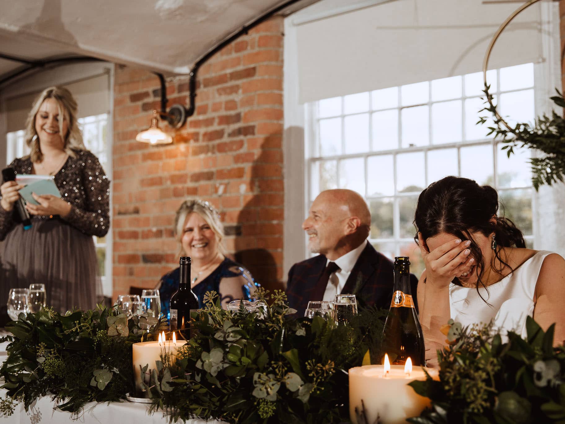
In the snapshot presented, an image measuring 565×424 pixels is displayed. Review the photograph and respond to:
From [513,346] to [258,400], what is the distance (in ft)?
1.17

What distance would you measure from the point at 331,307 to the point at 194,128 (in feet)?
9.93

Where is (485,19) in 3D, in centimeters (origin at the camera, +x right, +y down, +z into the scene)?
(105, -99, 292)

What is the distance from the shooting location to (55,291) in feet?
8.75

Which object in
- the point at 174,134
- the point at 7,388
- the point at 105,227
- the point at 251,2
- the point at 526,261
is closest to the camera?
the point at 7,388

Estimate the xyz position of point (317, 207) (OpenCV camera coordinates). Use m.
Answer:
(0.16, -0.02, 2.57)

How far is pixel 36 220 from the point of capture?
2.67m

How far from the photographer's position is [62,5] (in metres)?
2.87

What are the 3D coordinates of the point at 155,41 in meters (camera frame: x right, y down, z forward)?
(-0.77, -1.03, 3.43)

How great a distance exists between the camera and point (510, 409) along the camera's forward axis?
25.2 inches

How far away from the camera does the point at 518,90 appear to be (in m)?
2.99

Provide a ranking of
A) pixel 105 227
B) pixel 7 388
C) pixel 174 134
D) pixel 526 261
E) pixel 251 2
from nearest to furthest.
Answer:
pixel 7 388 → pixel 526 261 → pixel 105 227 → pixel 251 2 → pixel 174 134

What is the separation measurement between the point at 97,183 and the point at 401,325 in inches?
80.6

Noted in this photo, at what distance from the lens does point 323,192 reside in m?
2.58

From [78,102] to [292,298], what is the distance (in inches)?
122

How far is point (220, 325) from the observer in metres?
0.93

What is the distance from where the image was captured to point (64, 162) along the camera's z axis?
2.71m

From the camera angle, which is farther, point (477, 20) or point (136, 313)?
point (477, 20)

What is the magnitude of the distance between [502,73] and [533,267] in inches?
72.2

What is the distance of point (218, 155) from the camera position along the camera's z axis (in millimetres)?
3758

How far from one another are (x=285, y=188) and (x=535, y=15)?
169 cm

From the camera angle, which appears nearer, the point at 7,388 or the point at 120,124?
the point at 7,388

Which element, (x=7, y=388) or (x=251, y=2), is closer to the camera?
(x=7, y=388)
